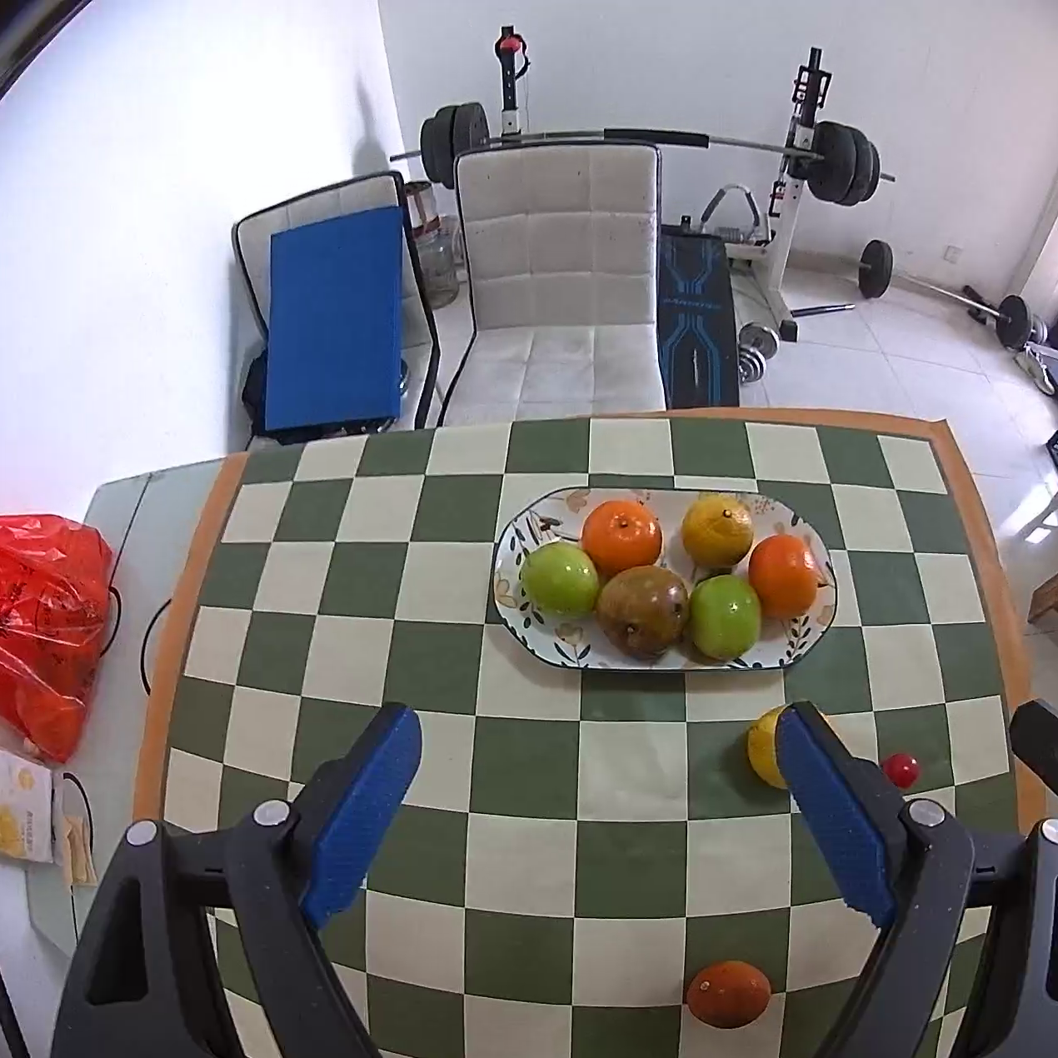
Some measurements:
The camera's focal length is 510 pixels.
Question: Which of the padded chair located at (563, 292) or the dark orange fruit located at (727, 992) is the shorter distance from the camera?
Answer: The dark orange fruit, by the look of it.

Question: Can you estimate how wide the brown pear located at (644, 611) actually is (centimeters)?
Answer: Maybe 6.3 cm.

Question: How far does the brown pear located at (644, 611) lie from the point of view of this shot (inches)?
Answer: The brown pear located at (644, 611) sits about 13.2 in away.

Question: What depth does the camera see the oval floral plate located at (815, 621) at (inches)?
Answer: About 14.8 in from the camera.

